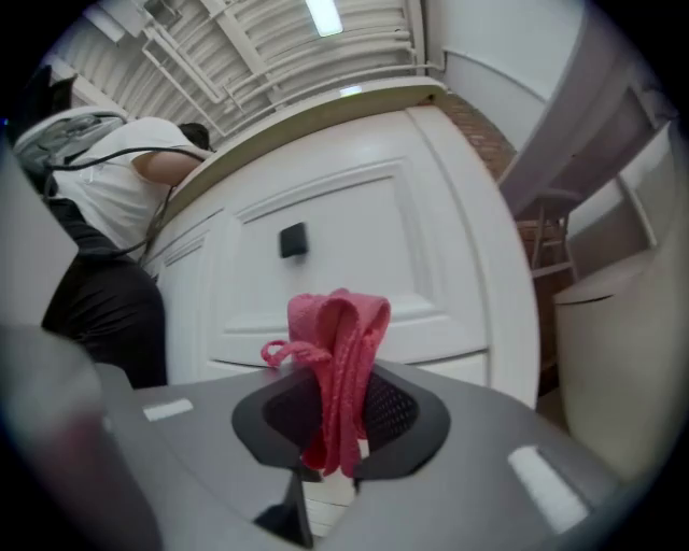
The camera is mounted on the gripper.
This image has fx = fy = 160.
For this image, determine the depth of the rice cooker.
There isn't a rice cooker in this view.
Locate the cloth and estimate the distance from the camera (cm).
(x=339, y=356), 8.1cm
Range to the spot at (x=482, y=380)?
roughly 8.7cm
Quick one: depth of the spot at (x=283, y=220)?
roughly 17.0cm
